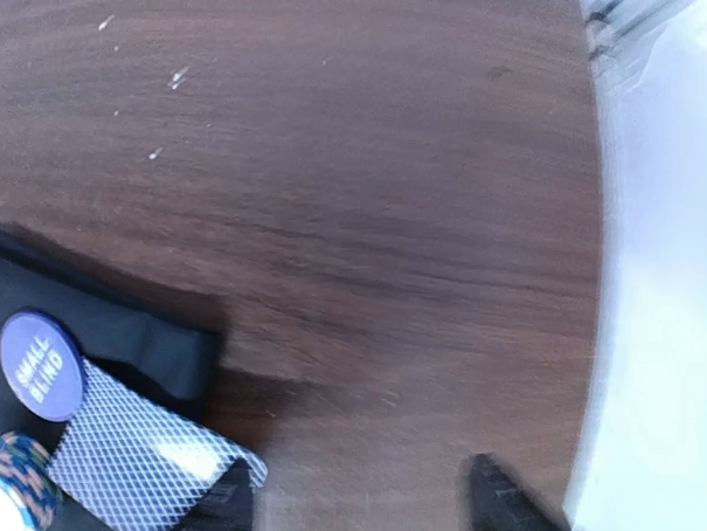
So which is further, the point at (248, 170) or the dealt card at (151, 461)?
The point at (248, 170).
Quick one: depth of the purple button at (42, 364) in m?
0.124 m.
For this image, determine the depth of the point at (611, 271). (Unit: m)
0.175 m.
